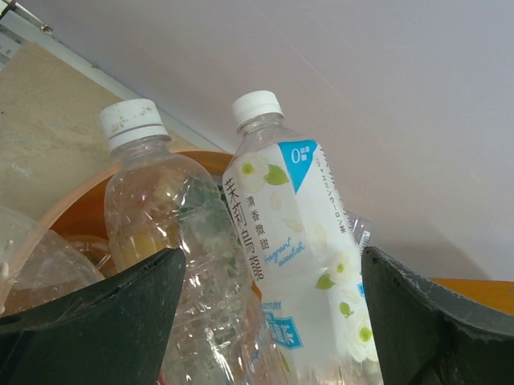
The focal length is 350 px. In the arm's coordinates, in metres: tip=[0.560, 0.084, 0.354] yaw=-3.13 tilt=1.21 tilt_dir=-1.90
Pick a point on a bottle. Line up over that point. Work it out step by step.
Bottle: pixel (290, 220)
Going straight down, the gripper lands at: (213, 257)
Offset right in the picture ≈ 0.022 m
Offset up in the picture ≈ 0.018 m
Picture right, in the arm's axes = (cos(yaw), sin(yaw)) = (cos(-3.13), sin(-3.13)) = (-1.000, -0.012)
Picture up, in the arm's axes = (-sin(yaw), cos(yaw)) = (0.012, -1.000)
Move = offset right * picture right + offset up * picture up = 0.022 * (-1.000, -0.012) + 0.018 * (0.012, -1.000) = (-0.022, -0.018) m
New position = tip + move = (0.560, 0.084) + (-0.022, -0.018) = (0.538, 0.066) m
Length of the move = sqrt((-0.022)^2 + (-0.018)^2) = 0.028 m
Lined up already (within 0.02 m)? 0.028 >= 0.02, so no
